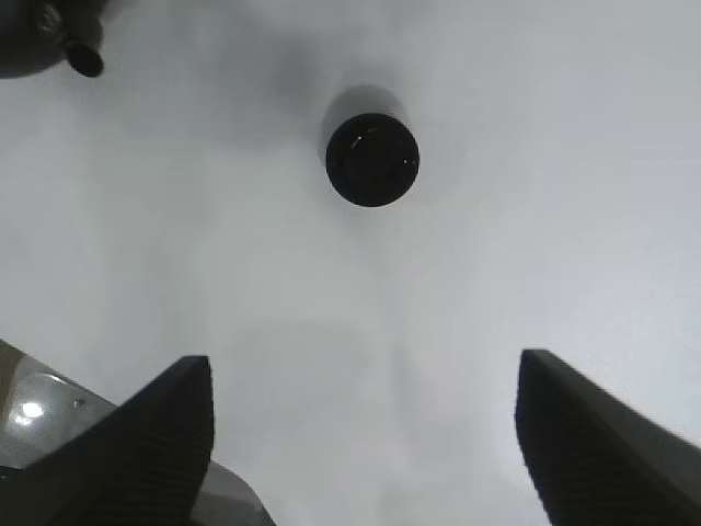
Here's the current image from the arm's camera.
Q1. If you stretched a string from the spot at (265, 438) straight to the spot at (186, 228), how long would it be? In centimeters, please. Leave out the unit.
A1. 15.4

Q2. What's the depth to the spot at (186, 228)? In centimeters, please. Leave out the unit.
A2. 37.3

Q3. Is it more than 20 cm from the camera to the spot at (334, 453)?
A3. Yep.

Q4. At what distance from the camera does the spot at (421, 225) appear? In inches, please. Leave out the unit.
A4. 13.5

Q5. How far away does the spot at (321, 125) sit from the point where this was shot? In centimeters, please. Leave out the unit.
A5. 34.9

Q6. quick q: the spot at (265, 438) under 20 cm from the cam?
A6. Nope.

